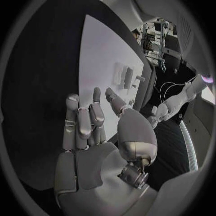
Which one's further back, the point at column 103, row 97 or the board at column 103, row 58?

The point at column 103, row 97

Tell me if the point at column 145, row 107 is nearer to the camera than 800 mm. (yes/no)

No

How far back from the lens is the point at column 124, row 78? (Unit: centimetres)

20.3 cm

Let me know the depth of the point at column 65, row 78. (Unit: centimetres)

9.7 cm

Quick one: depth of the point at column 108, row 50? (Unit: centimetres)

12.7 cm

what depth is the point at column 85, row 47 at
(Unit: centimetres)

9.1 cm

